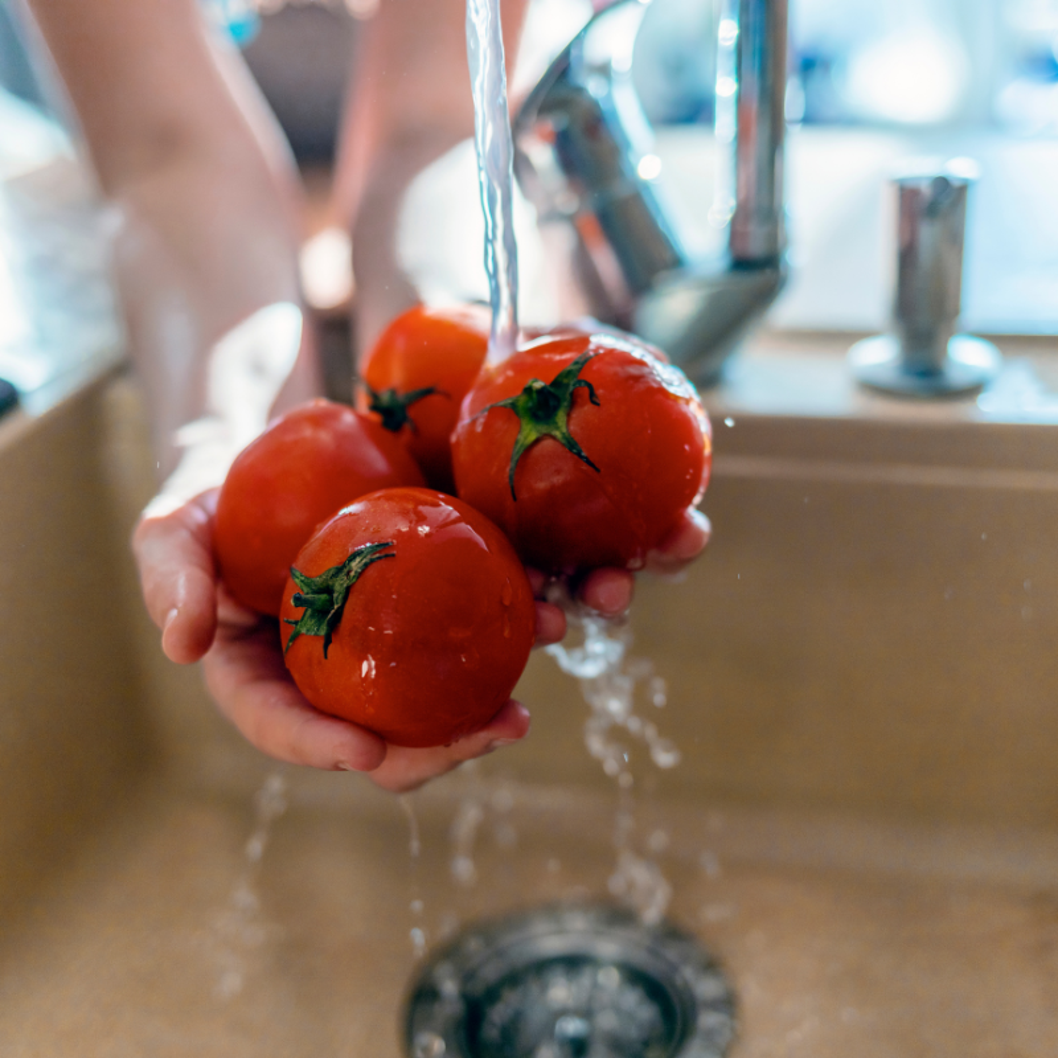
the ripe tomato at 582,450 est. width (inches) = 2.6
